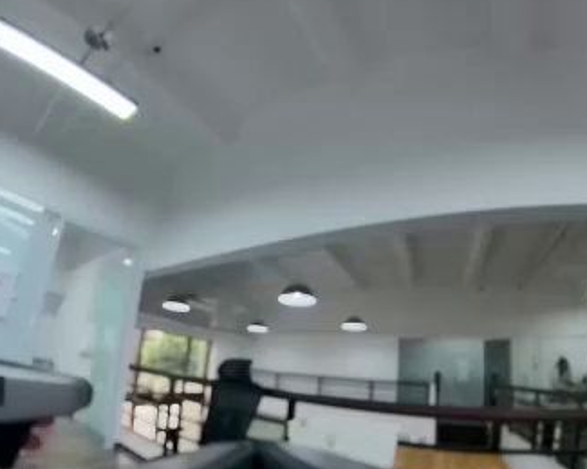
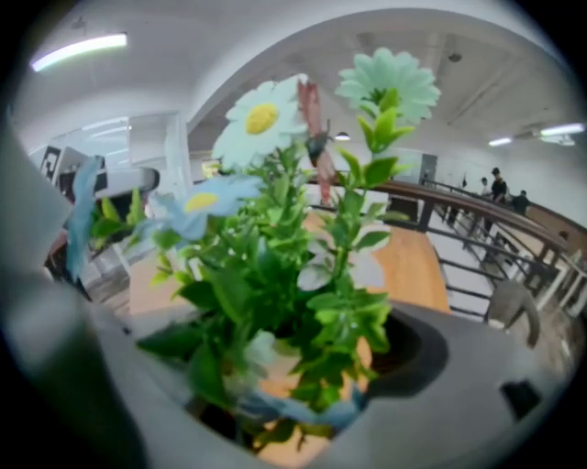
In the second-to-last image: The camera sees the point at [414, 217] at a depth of 1.75m.
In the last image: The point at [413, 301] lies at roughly 0.26m from the camera.
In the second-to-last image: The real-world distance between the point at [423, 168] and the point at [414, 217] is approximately 0.41m.
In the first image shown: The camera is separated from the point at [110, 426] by 1.96m.
